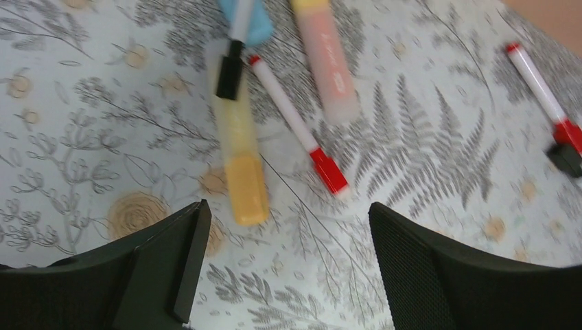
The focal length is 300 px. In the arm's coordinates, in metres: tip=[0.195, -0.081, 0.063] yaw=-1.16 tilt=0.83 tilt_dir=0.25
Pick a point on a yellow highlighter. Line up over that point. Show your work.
Yellow highlighter: at (235, 124)
Going straight down, the gripper lands at: (274, 191)
Gap right in the picture ≈ -0.026 m
Gap up in the picture ≈ 0.044 m
Picture right, in the arm's axes = (cos(yaw), sin(yaw)) = (cos(-1.16), sin(-1.16)) = (0.399, -0.917)
Picture up, in the arm's axes = (-sin(yaw), cos(yaw)) = (0.917, 0.399)
Move = gap right * picture right + gap up * picture up = -0.026 * (0.399, -0.917) + 0.044 * (0.917, 0.399) = (0.030, 0.041) m
Target = tip + move = (0.195, -0.081) + (0.030, 0.041) = (0.225, -0.040) m
Distance to move = sqrt(0.030^2 + 0.041^2) = 0.051 m
Already lined up (within 0.02 m)? 0.051 >= 0.02, so no
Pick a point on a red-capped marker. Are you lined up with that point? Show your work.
Red-capped marker: at (326, 168)
Going straight down, the gripper lands at: (274, 191)
Gap right in the picture ≈ 0.035 m
Gap up in the picture ≈ 0.017 m
Picture right, in the arm's axes = (cos(yaw), sin(yaw)) = (cos(-1.16), sin(-1.16)) = (0.399, -0.917)
Picture up, in the arm's axes = (-sin(yaw), cos(yaw)) = (0.917, 0.399)
Move = gap right * picture right + gap up * picture up = 0.035 * (0.399, -0.917) + 0.017 * (0.917, 0.399) = (0.030, -0.025) m
Target = tip + move = (0.195, -0.081) + (0.030, -0.025) = (0.225, -0.106) m
Distance to move = sqrt(0.030^2 + (-0.025)^2) = 0.039 m
Lined up (within 0.02 m)? 0.039 >= 0.02, so no
